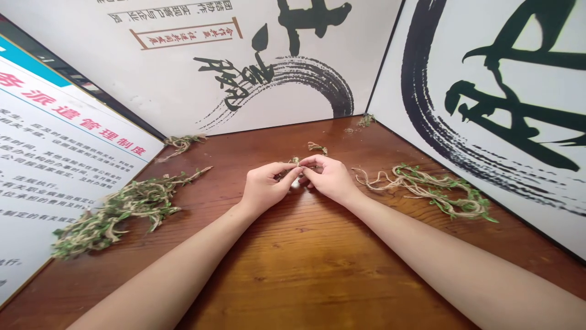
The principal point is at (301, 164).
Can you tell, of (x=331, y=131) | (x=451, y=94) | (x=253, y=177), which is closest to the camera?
(x=253, y=177)

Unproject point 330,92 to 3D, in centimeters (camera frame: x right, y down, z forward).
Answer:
(8.8, -28.7, 43.0)

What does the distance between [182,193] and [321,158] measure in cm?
33.8

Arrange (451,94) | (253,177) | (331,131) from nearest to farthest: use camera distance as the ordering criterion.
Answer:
1. (253,177)
2. (451,94)
3. (331,131)

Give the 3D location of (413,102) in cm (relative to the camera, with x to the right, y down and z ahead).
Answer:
(26.1, -19.2, 33.6)

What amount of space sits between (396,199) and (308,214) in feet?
0.56

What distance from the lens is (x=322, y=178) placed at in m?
0.25

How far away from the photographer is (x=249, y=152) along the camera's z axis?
417mm

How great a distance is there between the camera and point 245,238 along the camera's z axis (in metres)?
0.24

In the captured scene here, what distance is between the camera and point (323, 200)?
0.28 meters

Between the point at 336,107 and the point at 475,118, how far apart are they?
1.074 feet

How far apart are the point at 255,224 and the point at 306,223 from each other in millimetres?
93

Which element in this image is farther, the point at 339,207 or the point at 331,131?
the point at 331,131

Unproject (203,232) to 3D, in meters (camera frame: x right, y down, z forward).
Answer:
(-0.140, 0.130, 0.207)

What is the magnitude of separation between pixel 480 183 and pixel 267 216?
402 millimetres

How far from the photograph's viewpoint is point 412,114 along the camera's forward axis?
0.35 meters

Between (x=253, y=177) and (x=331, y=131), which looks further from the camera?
(x=331, y=131)

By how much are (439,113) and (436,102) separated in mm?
28

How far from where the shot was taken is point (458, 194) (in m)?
0.28

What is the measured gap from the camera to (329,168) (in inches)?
9.97

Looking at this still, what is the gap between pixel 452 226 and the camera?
234 millimetres

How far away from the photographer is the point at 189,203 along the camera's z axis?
312mm
